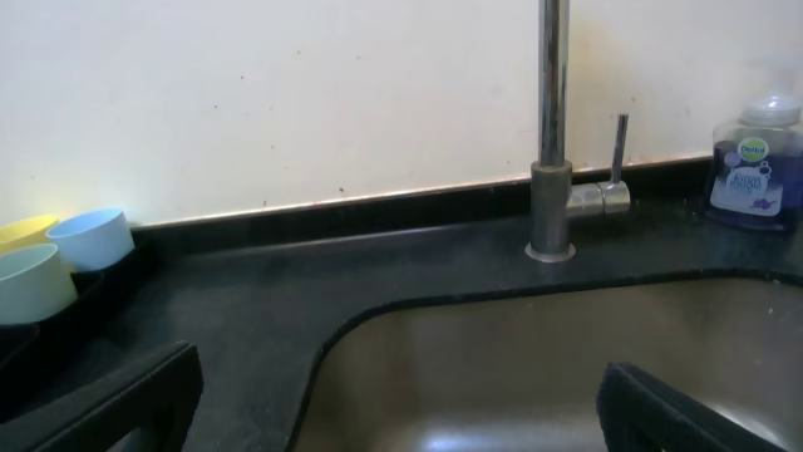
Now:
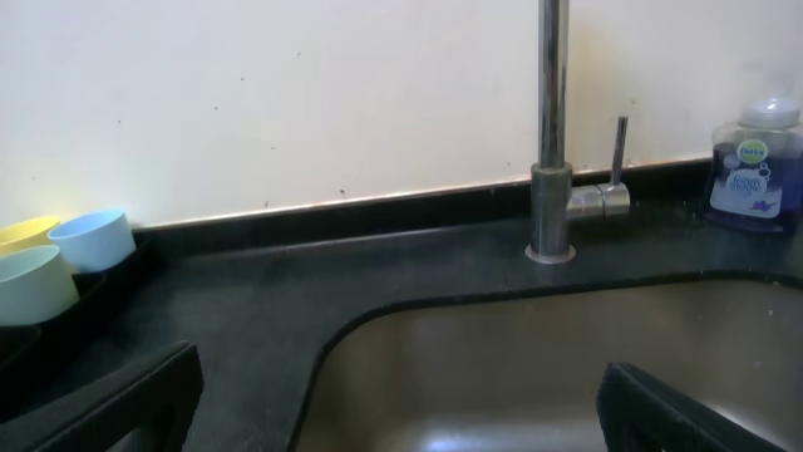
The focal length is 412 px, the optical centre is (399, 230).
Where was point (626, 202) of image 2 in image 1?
[626, 201]
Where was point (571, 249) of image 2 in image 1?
[571, 247]
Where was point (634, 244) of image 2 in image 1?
[634, 242]
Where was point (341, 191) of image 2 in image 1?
[341, 189]
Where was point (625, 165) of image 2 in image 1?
[625, 163]
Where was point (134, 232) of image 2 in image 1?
[133, 231]
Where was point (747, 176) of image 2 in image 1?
[747, 174]
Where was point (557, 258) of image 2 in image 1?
[557, 256]
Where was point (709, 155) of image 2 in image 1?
[710, 153]
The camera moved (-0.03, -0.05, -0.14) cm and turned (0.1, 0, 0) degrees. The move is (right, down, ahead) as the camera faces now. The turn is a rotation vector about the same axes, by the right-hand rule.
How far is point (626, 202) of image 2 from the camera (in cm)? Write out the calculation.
Match in image 1: (626, 201)
Lens distortion: small
Without the rotation = (626, 201) rotated by (-0.1, 0, 0) degrees = (626, 202)
Disparity in x = 626 − 626 = 0 px, too small to triangulate
Depth ≈ 37.7 cm
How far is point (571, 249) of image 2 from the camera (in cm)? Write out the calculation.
Match in image 1: (571, 247)
Lens distortion: small
Without the rotation = (571, 247) rotated by (-0.1, 0, 0) degrees = (571, 248)
Disparity in y = 248 − 249 = -1 px, too small to triangulate
Depth ≈ 42.0 cm
